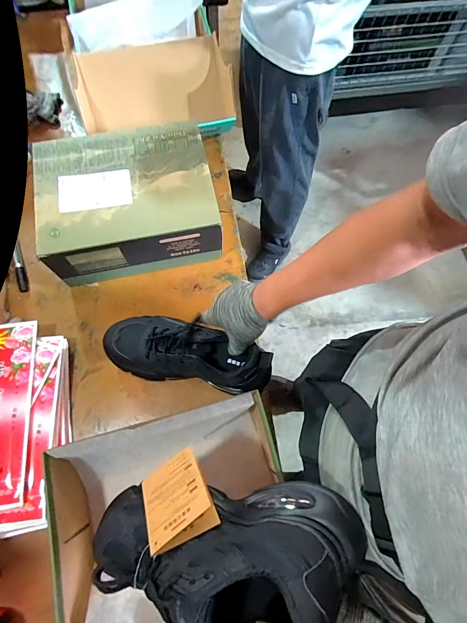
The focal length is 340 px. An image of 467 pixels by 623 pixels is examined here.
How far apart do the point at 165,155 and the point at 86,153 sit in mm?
158

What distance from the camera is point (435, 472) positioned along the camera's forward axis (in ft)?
0.839

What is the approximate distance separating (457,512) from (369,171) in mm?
1861

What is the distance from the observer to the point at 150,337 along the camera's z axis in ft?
1.882

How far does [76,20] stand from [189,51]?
25.5cm

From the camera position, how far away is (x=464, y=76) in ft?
5.283

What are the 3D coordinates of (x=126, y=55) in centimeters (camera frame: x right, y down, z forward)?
(-24.5, -58.7, 77.3)

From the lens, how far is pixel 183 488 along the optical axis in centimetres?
35.6

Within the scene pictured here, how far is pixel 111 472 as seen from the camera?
22.04 inches

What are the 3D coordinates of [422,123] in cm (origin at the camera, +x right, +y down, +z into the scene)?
(103.9, -103.4, 185.5)

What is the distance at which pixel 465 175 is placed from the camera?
0.260 m

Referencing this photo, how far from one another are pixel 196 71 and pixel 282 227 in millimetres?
653

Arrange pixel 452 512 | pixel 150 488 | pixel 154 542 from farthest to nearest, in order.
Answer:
pixel 150 488
pixel 154 542
pixel 452 512

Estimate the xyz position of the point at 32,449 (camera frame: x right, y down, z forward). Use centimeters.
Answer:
(-32.6, 22.4, 54.7)

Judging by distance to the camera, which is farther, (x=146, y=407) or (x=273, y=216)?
(x=273, y=216)

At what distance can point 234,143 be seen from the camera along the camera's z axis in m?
1.802

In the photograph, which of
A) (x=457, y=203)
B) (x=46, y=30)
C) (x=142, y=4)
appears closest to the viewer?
(x=457, y=203)

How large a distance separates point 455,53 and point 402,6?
395 millimetres

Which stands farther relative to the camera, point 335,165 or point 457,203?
point 335,165

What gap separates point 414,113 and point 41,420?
2.296 meters

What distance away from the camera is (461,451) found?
0.244 metres

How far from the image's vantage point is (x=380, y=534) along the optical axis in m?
0.311

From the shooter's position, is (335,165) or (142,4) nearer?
(142,4)
